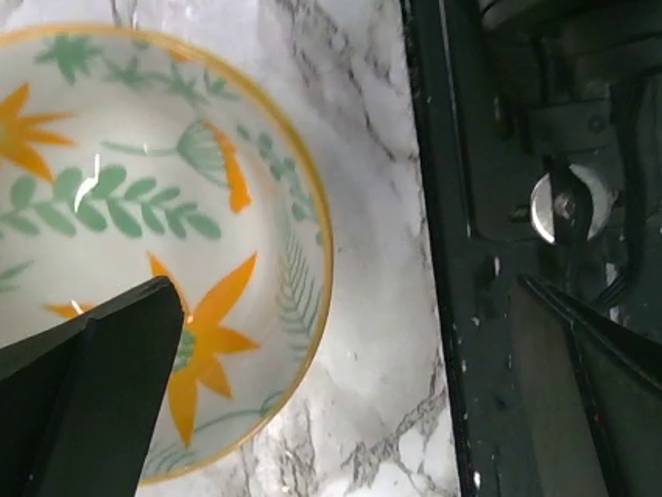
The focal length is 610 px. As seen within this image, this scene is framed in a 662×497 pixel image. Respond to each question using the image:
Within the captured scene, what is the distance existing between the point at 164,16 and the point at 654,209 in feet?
0.62

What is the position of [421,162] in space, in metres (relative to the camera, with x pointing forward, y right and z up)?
(0.220, 0.033, 0.031)

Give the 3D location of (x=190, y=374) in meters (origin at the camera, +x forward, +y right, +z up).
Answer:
(0.195, -0.043, -0.039)

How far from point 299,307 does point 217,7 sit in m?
0.11

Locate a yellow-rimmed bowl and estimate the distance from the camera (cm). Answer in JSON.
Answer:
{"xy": [72, 222], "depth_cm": 20.1}

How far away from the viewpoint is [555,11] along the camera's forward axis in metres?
0.10

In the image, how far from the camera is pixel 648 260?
0.22m

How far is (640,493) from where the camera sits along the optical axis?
0.257ft

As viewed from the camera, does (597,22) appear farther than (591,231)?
No

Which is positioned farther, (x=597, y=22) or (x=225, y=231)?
(x=225, y=231)

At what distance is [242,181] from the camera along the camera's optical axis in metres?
0.19

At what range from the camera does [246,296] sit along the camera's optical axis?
0.649ft

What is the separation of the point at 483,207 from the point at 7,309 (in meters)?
0.16

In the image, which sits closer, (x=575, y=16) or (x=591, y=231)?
(x=575, y=16)

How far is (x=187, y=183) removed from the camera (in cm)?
19.9

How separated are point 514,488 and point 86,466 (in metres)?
0.19

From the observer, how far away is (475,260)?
22.7 centimetres

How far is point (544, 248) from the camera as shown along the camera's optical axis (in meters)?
0.22

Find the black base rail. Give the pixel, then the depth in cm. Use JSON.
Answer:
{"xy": [570, 142], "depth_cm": 20.8}
